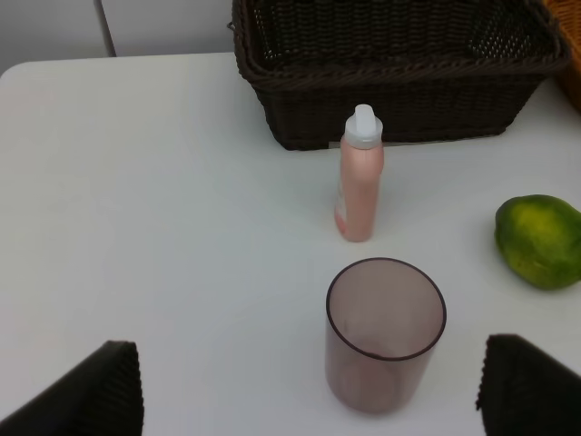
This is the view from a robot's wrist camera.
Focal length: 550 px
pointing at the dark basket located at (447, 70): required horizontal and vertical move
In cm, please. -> Slide 12.6 centimeters to the right and 1.0 centimeters up.
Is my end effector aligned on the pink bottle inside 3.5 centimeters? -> nope
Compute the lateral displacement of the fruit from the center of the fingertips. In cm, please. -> Estimate: 17.8 centimeters to the right.
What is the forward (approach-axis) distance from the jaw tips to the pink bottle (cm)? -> 29.5 centimeters forward.
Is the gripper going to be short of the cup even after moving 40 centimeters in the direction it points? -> nope
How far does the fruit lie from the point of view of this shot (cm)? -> Close to 41.2 centimeters.
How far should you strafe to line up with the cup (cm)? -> About 5.9 centimeters to the right, I think.
